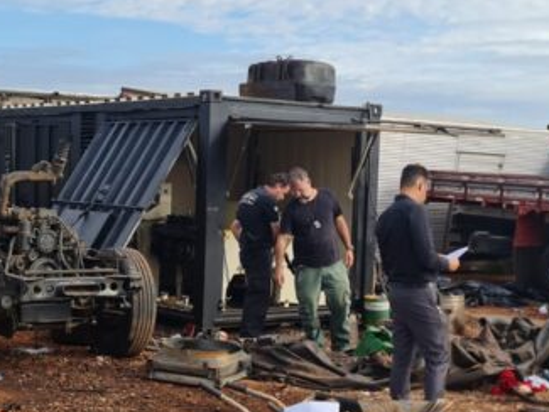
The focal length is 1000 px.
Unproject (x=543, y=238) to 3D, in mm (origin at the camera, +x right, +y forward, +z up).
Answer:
(3814, 14496, -473)

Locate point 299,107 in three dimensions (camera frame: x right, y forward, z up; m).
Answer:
(0.26, 10.43, 1.02)

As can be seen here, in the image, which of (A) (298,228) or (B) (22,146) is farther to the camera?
(B) (22,146)

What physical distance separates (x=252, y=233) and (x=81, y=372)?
2.13 m

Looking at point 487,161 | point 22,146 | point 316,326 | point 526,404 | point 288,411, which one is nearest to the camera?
point 288,411

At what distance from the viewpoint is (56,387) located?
25.9 feet

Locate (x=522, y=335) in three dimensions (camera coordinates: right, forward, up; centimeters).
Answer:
(223, 914, -117)

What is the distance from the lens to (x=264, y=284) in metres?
9.58

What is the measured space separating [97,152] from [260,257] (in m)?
2.76

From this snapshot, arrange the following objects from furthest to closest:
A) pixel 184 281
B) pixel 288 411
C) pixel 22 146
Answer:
pixel 22 146, pixel 184 281, pixel 288 411

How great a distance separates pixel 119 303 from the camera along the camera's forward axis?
8678 mm

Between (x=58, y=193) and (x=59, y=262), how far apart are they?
3.56m

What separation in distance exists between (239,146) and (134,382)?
4.12m

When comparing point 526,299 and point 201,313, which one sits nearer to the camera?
point 201,313

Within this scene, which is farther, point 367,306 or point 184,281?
point 184,281

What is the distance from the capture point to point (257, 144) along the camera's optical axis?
12.0 meters

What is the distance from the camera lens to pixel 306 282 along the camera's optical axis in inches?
360

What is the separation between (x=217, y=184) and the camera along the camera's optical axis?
9.94m

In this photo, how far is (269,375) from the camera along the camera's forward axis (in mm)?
8448

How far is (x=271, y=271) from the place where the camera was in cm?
972

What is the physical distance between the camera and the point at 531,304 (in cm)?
1388

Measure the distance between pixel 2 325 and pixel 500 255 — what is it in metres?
9.39

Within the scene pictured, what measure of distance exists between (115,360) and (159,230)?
265 cm
